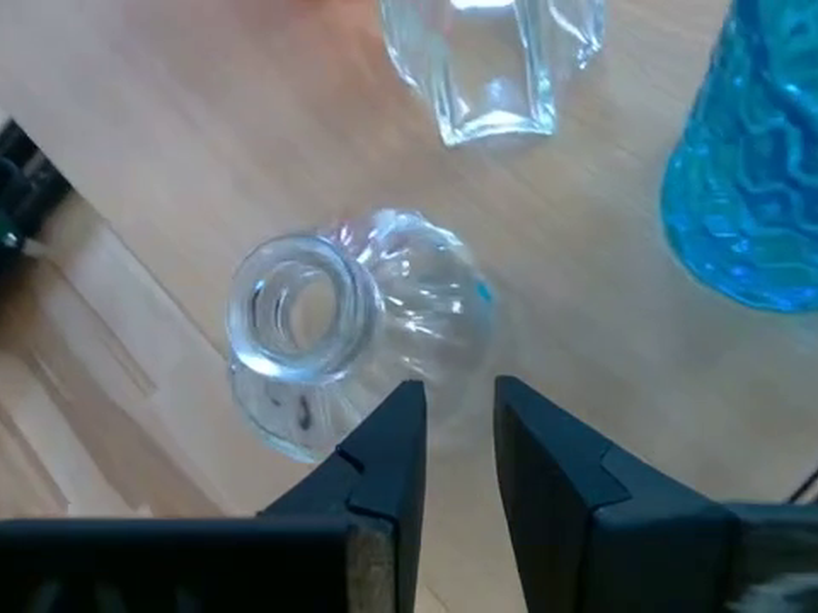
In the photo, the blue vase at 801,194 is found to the right of the gripper.
